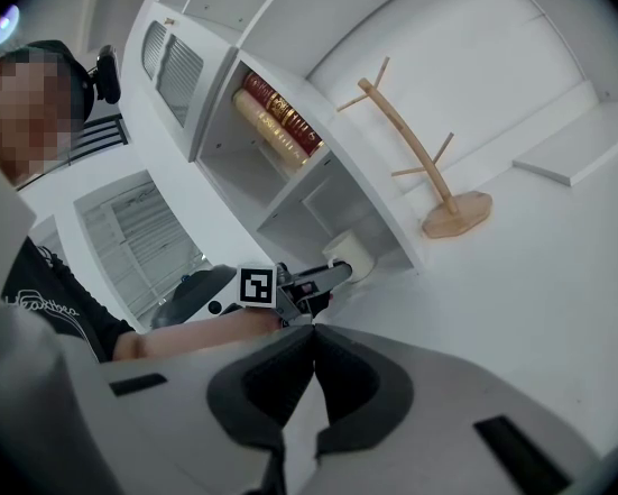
Prompt: What's the z-distance of the spot at (200,248) from the camera (inches)?
Response: Its depth is about 48.7 inches.

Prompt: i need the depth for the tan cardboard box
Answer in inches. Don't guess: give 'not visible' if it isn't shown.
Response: not visible

Prompt: Tell me the distance between the camera and the wooden mug tree. Answer in inches. Don't guess: give 'not visible' if it isn't shown.
Response: The depth is 10.2 inches.

